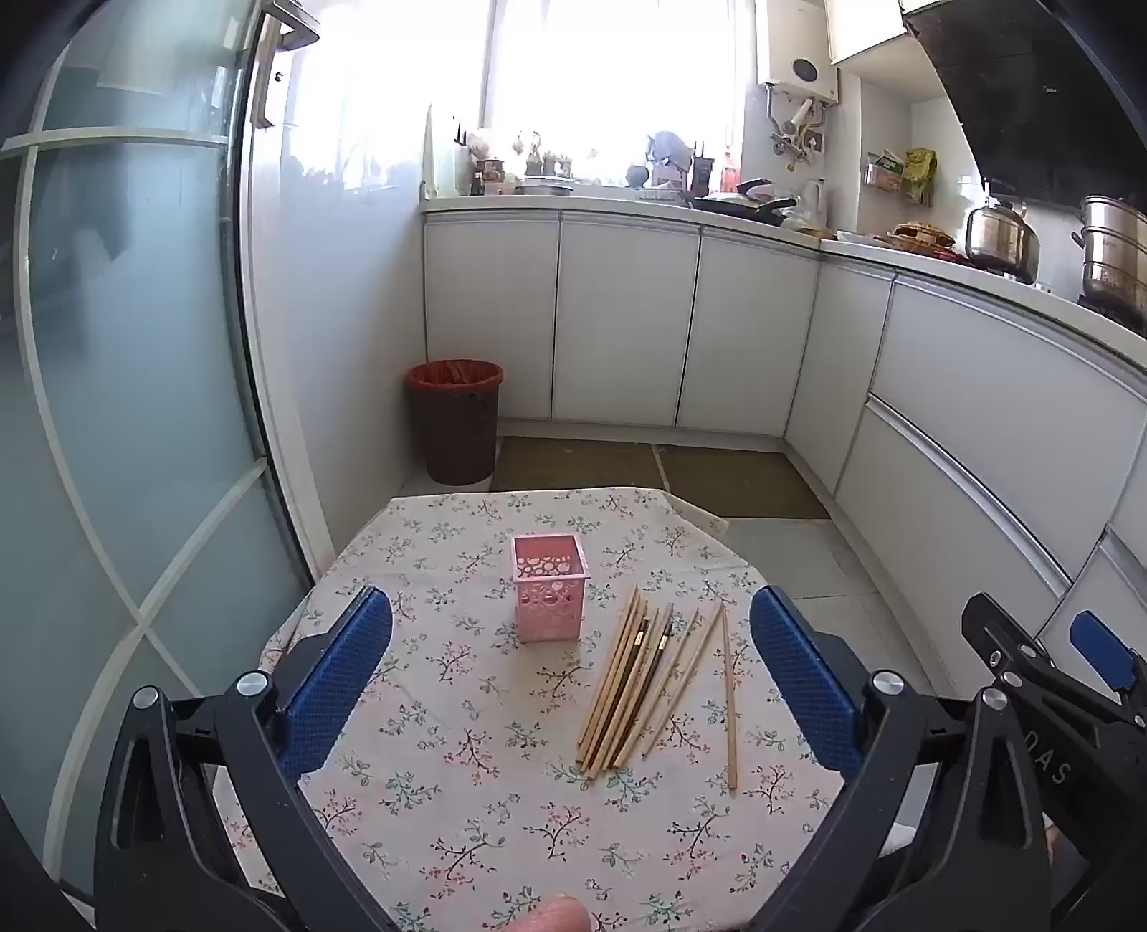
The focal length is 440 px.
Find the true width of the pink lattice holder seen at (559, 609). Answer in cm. The pink lattice holder seen at (559, 609): about 6.7 centimeters.
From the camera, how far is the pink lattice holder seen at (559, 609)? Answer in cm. Maybe 44.3 centimeters.
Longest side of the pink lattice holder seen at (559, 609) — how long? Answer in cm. It measures roughly 11.7 centimeters.
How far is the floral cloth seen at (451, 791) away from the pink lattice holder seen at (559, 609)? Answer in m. ~0.217 meters
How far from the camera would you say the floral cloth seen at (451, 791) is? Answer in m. About 0.305 meters from the camera.
